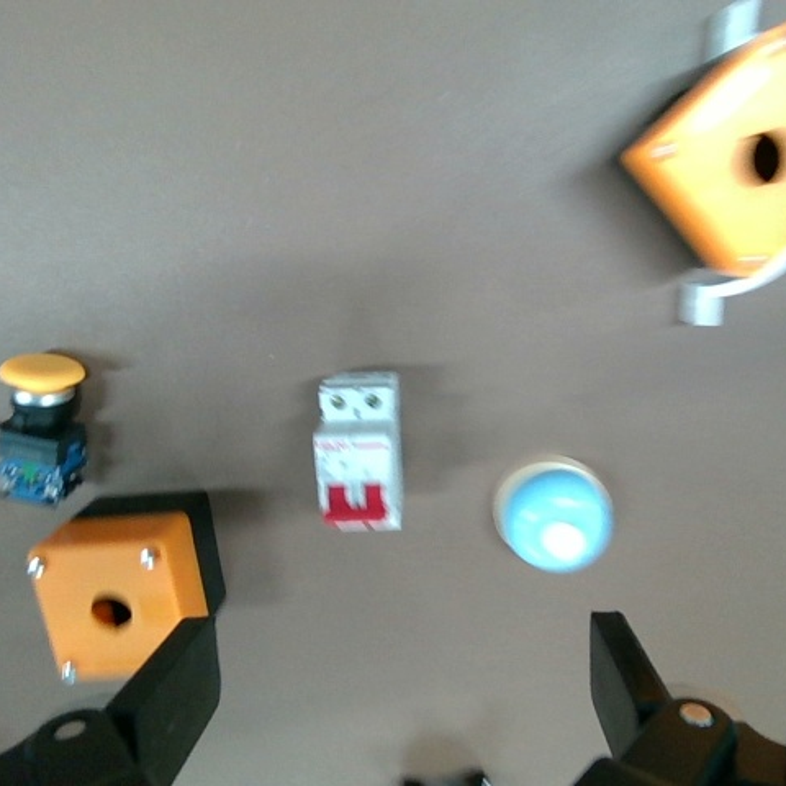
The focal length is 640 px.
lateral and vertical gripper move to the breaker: left 0.028m, up 0.017m
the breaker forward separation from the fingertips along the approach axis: 0.142m
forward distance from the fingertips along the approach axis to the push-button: 0.175m
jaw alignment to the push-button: left 0.204m, up 0.022m
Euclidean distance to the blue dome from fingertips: 0.190m
